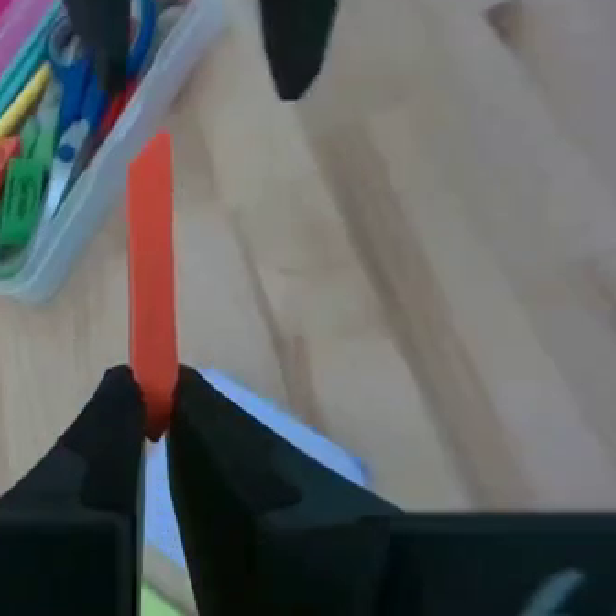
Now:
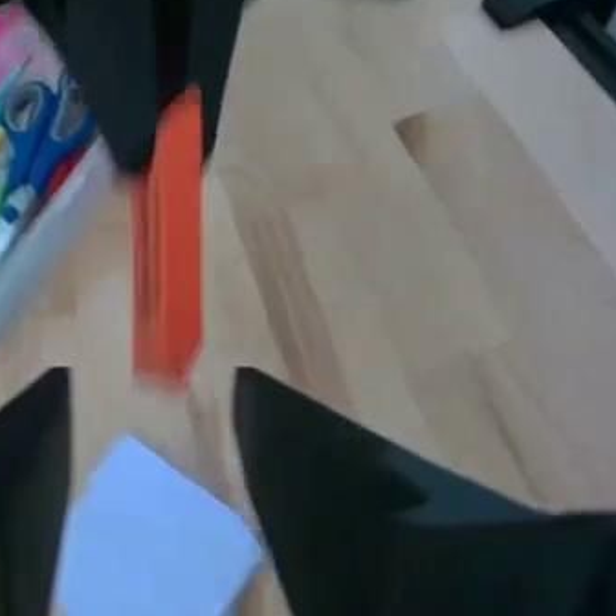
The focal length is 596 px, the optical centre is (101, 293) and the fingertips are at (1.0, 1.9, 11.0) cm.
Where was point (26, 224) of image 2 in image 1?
[84, 161]
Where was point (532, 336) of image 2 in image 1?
out of view
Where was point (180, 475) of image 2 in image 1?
[265, 404]
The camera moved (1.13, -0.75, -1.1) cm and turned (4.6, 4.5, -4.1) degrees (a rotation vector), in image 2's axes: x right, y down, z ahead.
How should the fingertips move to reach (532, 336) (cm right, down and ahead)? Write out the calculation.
Same point in image 1: out of view, so can't triangulate
Depth by eye ~ 24.3 cm
Right of the camera ~ 17.8 cm
Down from the camera ~ 1.8 cm
Offset = (right, down, depth) - fingertips = (17.8, 1.8, 24.3) - (1.0, 1.9, 11.0) = (16.8, -0.1, 13.3) cm
Between the fingers? no
